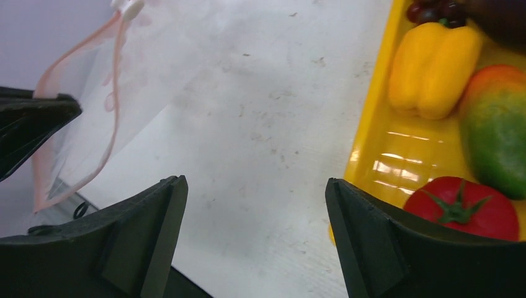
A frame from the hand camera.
If you counted objects on each side of the photo's vertical midline, which side's count, left or right, would include the tomato at x=461, y=204? -> Right.
Which border of the image, right or left, is nearer to the green-orange fruit at x=492, y=113? -> Right.
Should the gripper head right in the camera's view if it wants to get sideways closer to the yellow toy bell pepper at x=437, y=54? -> Yes.
